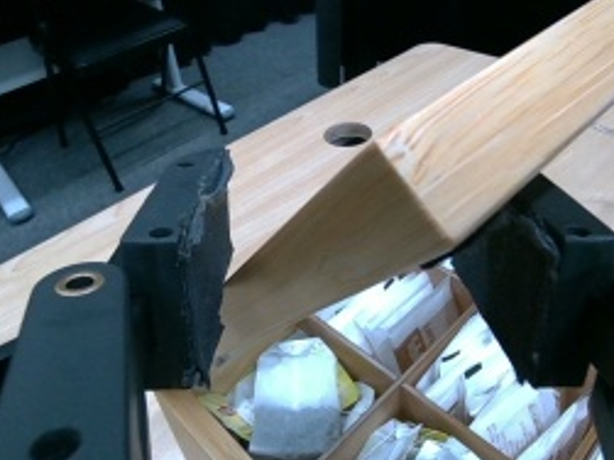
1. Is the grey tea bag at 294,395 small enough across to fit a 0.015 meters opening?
No.
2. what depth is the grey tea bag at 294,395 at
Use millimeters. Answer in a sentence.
The camera is separated from the grey tea bag at 294,395 by 242 millimeters.
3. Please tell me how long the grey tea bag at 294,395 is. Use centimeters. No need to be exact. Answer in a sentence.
The maximum extent of the grey tea bag at 294,395 is roughly 6 centimeters.
